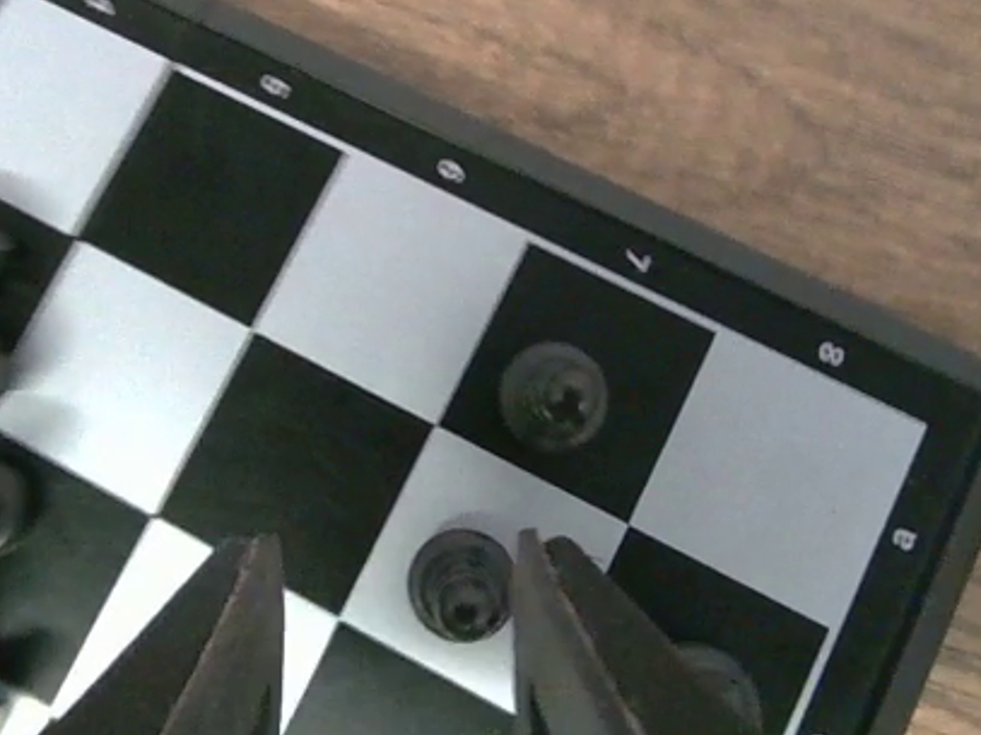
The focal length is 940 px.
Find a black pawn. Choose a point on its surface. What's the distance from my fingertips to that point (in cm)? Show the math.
Where the fingertips would meet: at (396, 594), depth ≈ 9.5 cm
Black pawn: at (555, 398), depth ≈ 13.1 cm
Ahead = object depth − fingertip depth = 13.1 − 9.5 = 3.6 cm
Right of the fingertips ≈ 2.3 cm
Down from the fingertips ≈ -1.4 cm
Straight-line distance = √(ahead² + right² + down²) = √(3.6² + 2.3² + (-1.4)²) = 4.5 cm
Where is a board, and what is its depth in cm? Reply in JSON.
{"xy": [292, 266], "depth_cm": 14.7}
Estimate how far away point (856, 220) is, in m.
0.16
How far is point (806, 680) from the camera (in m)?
0.13
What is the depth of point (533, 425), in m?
0.13
